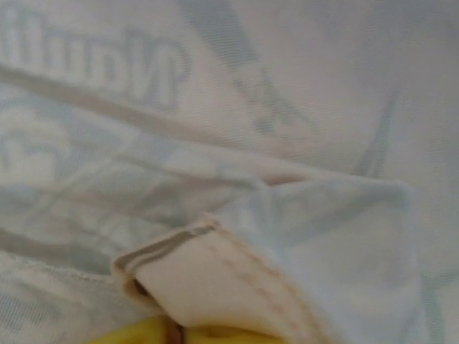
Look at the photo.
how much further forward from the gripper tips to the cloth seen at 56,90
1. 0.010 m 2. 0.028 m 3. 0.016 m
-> 2.
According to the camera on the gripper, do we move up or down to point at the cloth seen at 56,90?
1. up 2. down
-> 1.
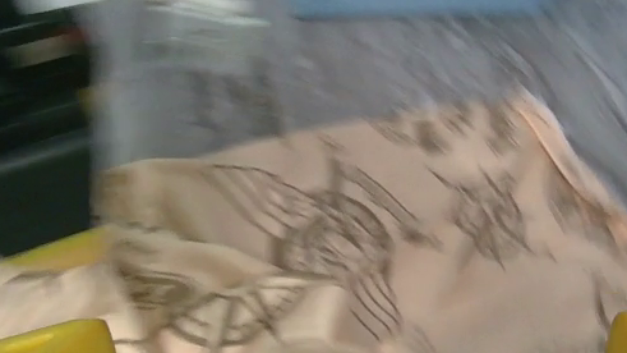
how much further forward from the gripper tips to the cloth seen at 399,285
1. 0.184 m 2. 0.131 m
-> 1.
